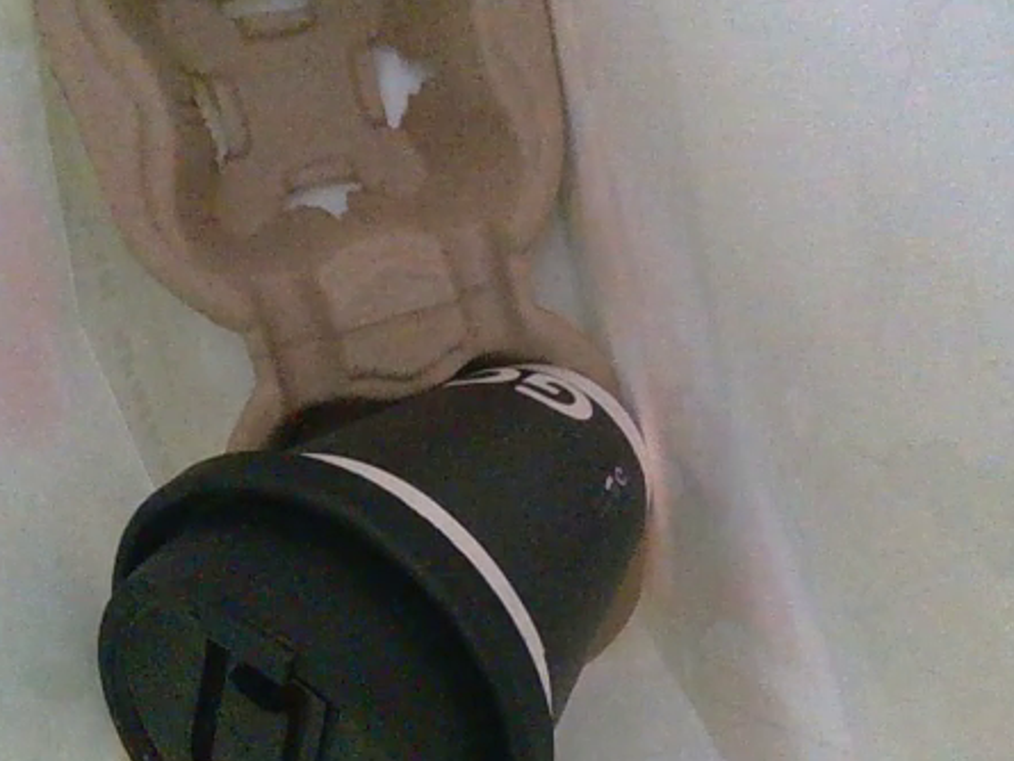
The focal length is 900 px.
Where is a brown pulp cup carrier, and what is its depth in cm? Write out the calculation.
Location: (213, 110)
Edge pixels: (109, 203), (561, 127)
Span in the image = √((561 - 109)² + (203 - 127)²) = 458 px
Real span ≈ 10.4 cm
Distance from the camera = focal length × real span / span in the image = 900 × 10.4 / 458 = 20.4 cm
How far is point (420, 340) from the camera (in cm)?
21.1
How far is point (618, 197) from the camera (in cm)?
20.7
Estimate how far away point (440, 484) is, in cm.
15.0
